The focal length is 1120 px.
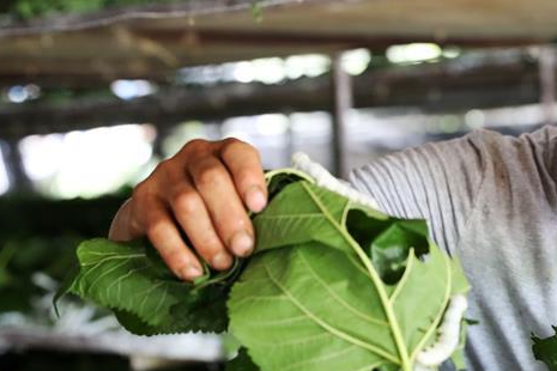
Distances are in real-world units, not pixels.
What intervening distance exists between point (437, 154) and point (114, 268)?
0.59 meters

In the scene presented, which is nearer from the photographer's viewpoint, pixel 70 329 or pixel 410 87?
pixel 70 329

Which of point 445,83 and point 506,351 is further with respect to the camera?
point 445,83

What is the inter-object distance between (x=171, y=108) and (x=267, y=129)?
2532 millimetres

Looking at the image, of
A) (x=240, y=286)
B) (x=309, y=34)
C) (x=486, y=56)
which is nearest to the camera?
(x=240, y=286)

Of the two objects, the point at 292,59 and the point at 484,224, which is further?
the point at 292,59

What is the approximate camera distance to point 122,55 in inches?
117

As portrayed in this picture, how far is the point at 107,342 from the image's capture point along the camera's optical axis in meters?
2.66

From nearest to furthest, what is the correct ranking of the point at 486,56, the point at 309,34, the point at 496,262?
the point at 496,262 < the point at 309,34 < the point at 486,56

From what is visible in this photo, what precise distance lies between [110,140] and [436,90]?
365 cm

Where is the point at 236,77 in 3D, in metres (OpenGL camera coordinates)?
(-0.15, 0.39, -4.11)

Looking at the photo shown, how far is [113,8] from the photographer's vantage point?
2.27 metres

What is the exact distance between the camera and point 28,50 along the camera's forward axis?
2.82 meters

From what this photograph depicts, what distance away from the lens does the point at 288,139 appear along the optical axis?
194 inches

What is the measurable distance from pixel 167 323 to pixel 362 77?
265 cm

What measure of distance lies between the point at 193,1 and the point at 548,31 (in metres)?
1.07

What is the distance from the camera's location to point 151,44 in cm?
270

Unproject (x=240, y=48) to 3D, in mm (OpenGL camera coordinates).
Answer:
(-96, 348, -2862)

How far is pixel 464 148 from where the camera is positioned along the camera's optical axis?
4.55 feet

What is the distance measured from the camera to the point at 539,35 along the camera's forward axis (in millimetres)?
2919

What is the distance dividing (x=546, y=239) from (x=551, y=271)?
4cm

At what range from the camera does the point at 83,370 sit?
11.7 ft

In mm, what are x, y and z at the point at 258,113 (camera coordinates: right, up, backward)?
(-72, 259, -4029)
